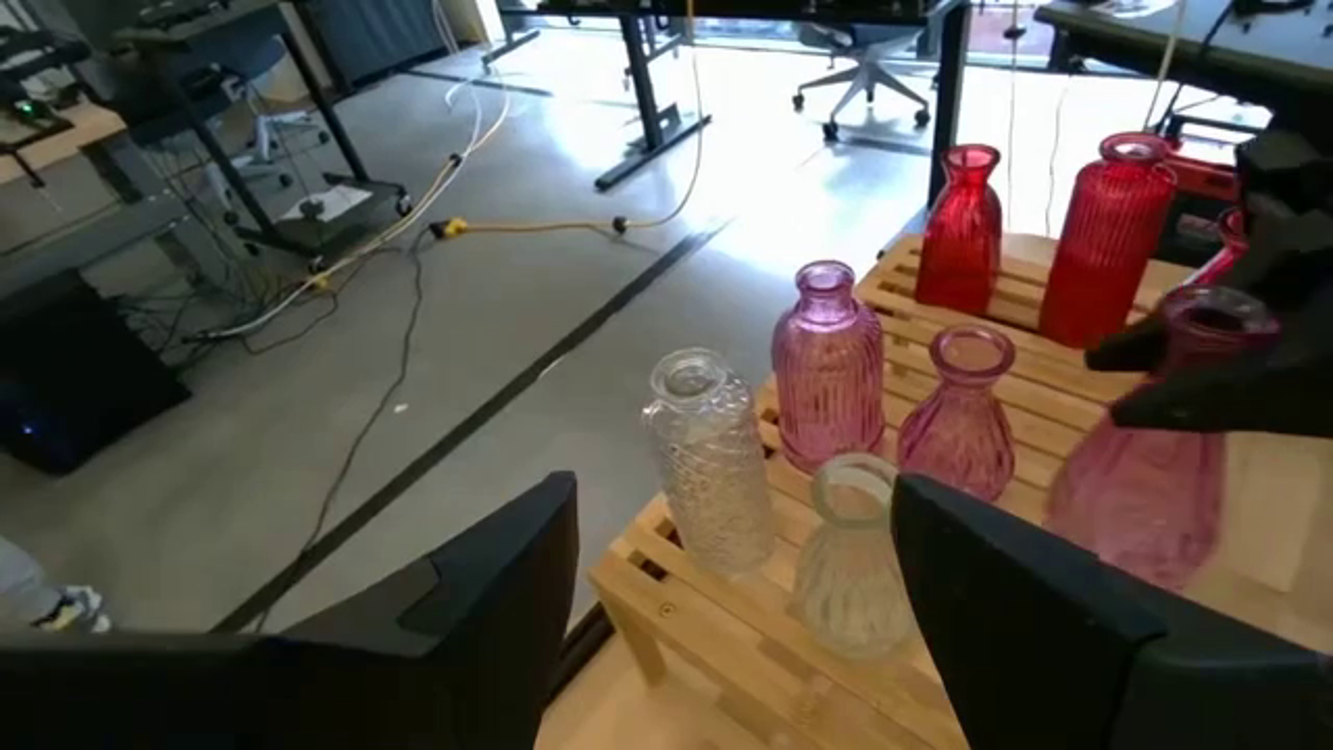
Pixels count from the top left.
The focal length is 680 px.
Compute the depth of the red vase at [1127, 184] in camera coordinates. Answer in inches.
14.7 in.
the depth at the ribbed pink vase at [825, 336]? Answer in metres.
0.354 m.
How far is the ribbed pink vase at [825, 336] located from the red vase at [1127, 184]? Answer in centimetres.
19.6 cm.
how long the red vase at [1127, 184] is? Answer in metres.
0.137 m.
